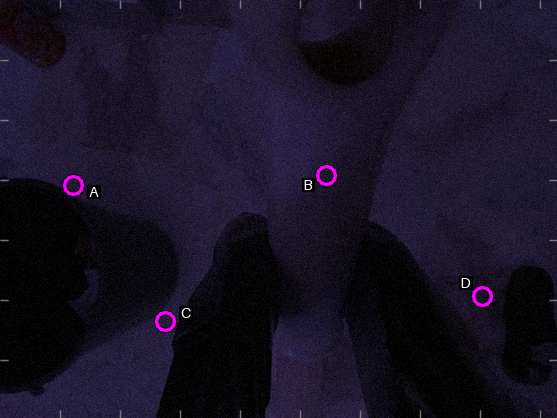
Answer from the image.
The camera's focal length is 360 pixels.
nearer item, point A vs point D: point D
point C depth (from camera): 0.741 m
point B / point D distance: 0.706 m
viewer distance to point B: 0.062 m
